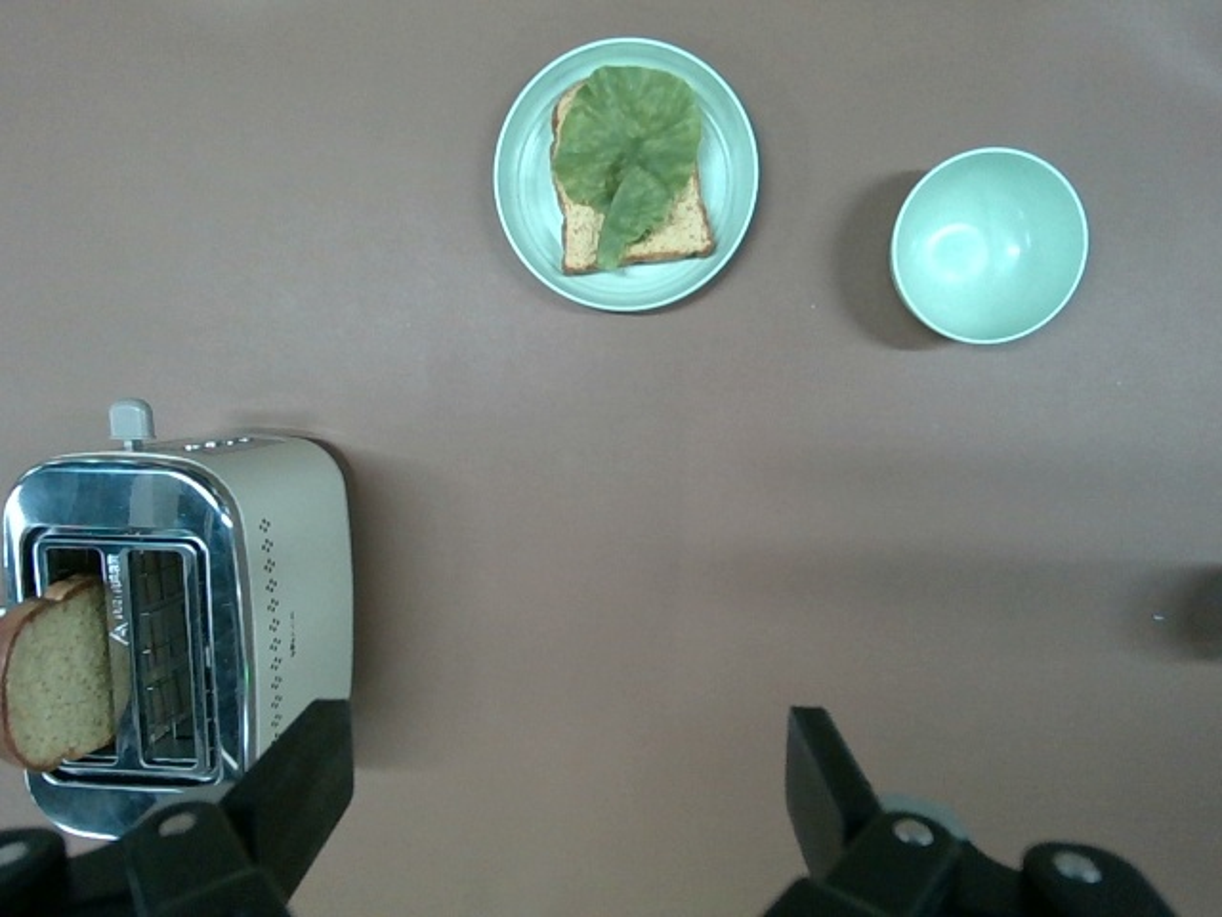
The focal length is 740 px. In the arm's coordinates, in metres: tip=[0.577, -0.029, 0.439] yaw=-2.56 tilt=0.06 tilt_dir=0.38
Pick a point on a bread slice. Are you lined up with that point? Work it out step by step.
Bread slice: at (58, 711)
Going straight down, the gripper lands at: (634, 500)
Error right in the picture ≈ -0.338 m
Error up in the picture ≈ -0.100 m
Picture right, in the arm's axes = (cos(yaw), sin(yaw)) = (cos(-2.56), sin(-2.56)) = (-0.836, -0.549)
Picture up, in the arm's axes = (-sin(yaw), cos(yaw)) = (0.549, -0.836)
Move = error right × picture right + error up × picture up = -0.338 × (-0.836, -0.549) + (-0.100) × (0.549, -0.836) = (0.228, 0.269) m
Goal = tip + move = (0.577, -0.029) + (0.228, 0.269) = (0.805, 0.240) m
Distance to move = √(0.228² + 0.269²) = 0.353 m
Lined up (within 0.02 m)? 0.353 ≥ 0.02, so no
